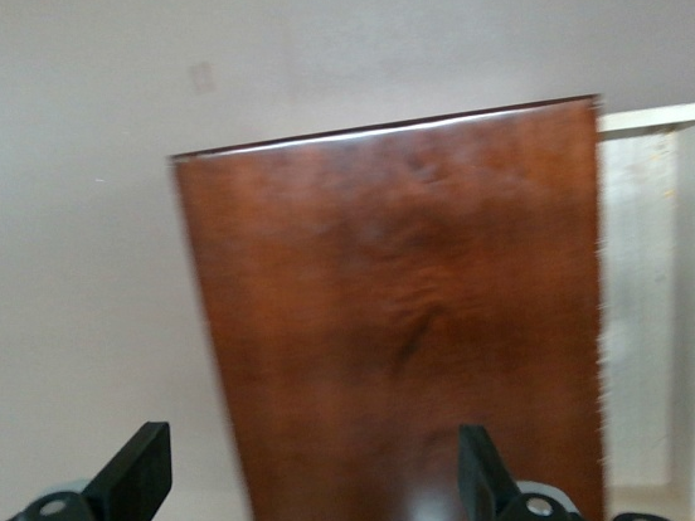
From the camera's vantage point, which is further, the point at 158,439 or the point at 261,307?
the point at 261,307

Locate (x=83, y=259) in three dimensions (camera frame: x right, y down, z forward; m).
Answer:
(-0.308, -0.001, 0.567)

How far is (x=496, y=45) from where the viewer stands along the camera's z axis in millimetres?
445

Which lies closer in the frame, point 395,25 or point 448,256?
point 448,256

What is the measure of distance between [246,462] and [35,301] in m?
0.395

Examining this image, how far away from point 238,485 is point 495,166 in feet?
1.753

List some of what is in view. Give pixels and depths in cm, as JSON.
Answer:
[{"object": "drawer", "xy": [657, 322], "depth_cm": 49.4}]

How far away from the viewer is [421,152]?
28.3 cm

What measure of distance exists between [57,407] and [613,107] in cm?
72.8

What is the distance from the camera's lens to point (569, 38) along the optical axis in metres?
0.435

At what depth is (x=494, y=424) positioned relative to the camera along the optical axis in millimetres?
324

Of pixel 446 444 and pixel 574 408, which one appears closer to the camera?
pixel 574 408

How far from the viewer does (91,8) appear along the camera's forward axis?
486 millimetres

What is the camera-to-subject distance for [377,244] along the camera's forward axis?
30.1 centimetres

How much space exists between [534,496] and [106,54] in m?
0.554

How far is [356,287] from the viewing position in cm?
31.1

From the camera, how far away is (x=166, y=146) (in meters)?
0.516

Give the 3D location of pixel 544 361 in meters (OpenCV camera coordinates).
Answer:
(0.124, 0.064, 0.307)
